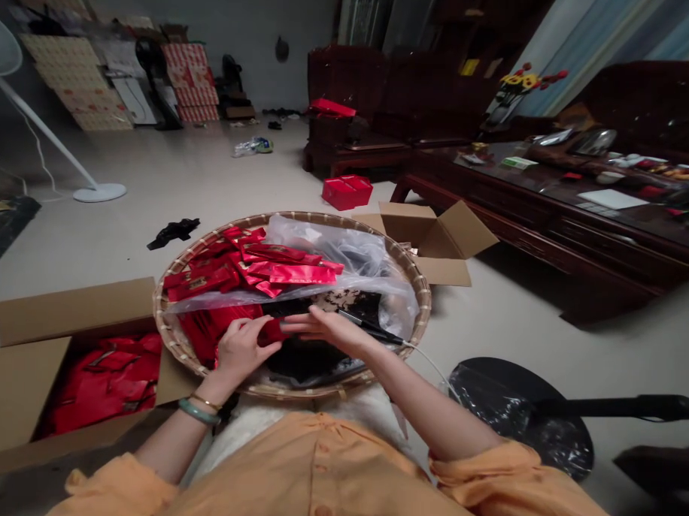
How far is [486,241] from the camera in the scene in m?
0.991

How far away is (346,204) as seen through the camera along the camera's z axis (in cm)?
174.4

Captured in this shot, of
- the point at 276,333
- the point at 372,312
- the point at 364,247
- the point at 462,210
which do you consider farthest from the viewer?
the point at 462,210

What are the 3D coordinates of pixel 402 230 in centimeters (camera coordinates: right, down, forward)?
(36.2, -23.5, 156.3)

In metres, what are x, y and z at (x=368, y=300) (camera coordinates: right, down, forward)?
(0.060, 0.146, 0.634)

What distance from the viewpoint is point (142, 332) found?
656 millimetres

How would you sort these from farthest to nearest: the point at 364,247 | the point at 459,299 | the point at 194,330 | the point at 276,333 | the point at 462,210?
the point at 459,299
the point at 462,210
the point at 364,247
the point at 194,330
the point at 276,333

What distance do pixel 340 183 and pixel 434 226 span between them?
2.657 feet

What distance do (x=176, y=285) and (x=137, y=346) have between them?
32.9 cm

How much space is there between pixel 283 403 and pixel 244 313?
245 mm

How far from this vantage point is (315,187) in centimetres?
200.5

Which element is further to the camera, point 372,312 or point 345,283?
point 372,312

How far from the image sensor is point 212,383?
334mm

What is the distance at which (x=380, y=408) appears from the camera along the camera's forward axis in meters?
0.489

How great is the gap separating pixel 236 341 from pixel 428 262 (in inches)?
32.81

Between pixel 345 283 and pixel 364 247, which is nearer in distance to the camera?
pixel 345 283

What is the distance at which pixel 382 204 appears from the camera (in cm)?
128.0

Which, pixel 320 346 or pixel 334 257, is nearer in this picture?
pixel 320 346

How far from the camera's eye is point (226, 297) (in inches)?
19.79

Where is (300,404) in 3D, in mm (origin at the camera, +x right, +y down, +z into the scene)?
(-93, 405, 485)

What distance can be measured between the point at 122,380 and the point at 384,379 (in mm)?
723

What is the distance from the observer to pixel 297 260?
0.546m

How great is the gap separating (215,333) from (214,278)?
0.161 meters
